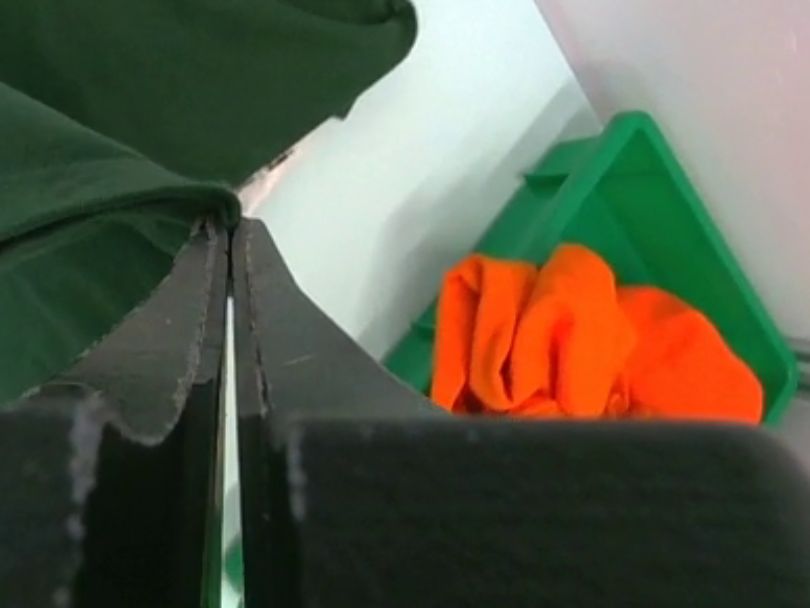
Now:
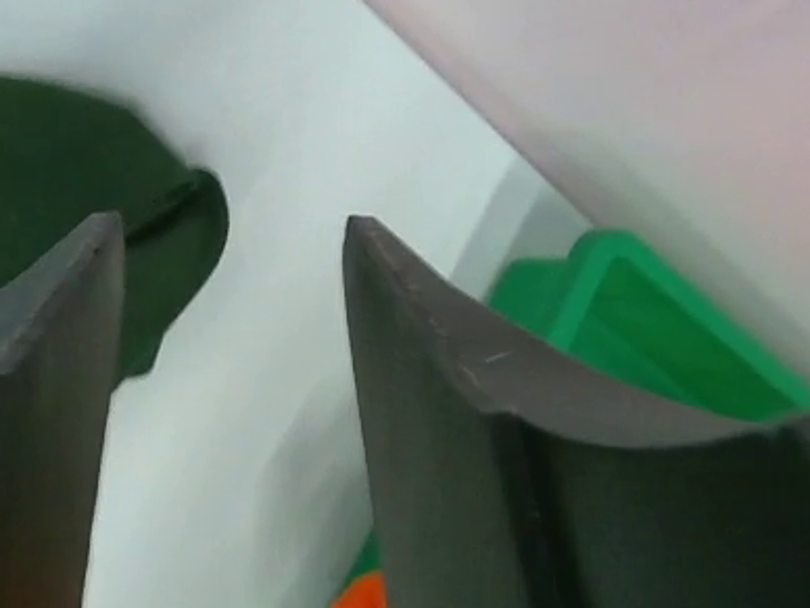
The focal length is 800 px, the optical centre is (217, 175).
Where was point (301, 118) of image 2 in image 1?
[442, 8]
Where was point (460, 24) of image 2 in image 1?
out of view
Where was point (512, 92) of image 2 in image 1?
[582, 21]
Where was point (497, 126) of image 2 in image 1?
[564, 49]
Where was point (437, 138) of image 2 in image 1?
[523, 49]
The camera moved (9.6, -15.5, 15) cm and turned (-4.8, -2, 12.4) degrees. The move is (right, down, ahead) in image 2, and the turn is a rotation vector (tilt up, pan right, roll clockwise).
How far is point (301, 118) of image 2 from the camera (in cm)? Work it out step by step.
In image 1: (442, 8)
Lens distortion: small
Corrected for the turn = (442, 8) rotated by (4.8, 2, -12.4) degrees = (428, -114)
Parallax in y = -114 − 118 = -232 px
Pixels from centre = -114 − 175 = -289 px
Depth = (focal length × move down − pixels from centre × move ahead) / parallax = (800 × (-15.5) − (-289) × 15) / (-232) = (-12400 − (-4335)) / (-232) = -8065 / (-232) = 34.8 cm
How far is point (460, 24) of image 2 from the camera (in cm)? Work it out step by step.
In image 1: out of view, so can't triangulate
Depth by eye ≈ 32.6 cm
